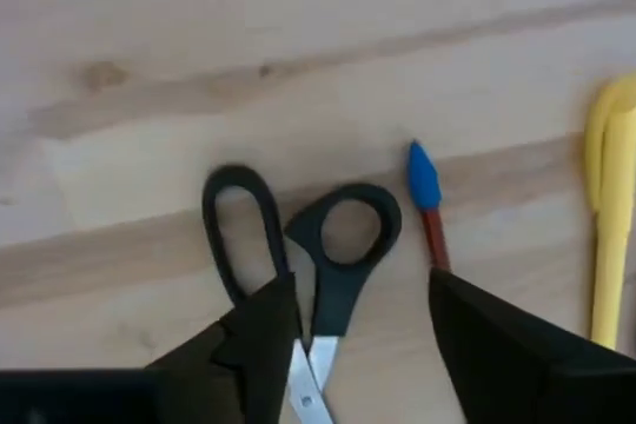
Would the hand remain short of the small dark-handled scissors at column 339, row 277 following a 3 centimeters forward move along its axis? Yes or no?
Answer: yes
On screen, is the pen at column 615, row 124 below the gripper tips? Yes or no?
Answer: No.
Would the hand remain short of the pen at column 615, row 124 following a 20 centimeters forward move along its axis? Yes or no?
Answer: no
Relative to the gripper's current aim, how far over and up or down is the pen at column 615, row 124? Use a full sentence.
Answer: The lateral and vertical move bringing the gripper in line with the pen at column 615, row 124 is 11.3 centimeters right and 3.7 centimeters up.
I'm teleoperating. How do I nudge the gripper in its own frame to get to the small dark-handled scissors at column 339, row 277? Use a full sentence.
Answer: In the gripper's frame, the offset from the fingertips to the small dark-handled scissors at column 339, row 277 is 0.3 centimeters left, 2.6 centimeters down and 4.9 centimeters forward.
